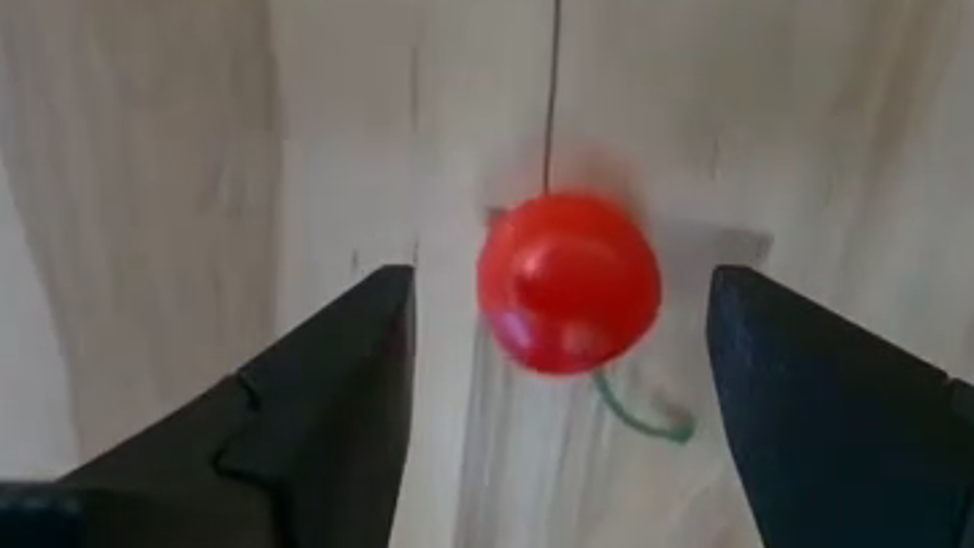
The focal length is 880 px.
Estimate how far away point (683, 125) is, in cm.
12.7
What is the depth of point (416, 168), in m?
0.13
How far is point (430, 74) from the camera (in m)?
0.12
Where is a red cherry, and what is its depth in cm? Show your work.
Location: (567, 276)
Endpoints: (488, 326), (643, 238)
Size in pixels = √((643 - 488)² + (326 - 238)²) = 178 px
True size ≈ 2.5 cm
Distance from the camera = focal length · true size / size in pixels = 880 · 2.5 / 178 = 12.4 cm
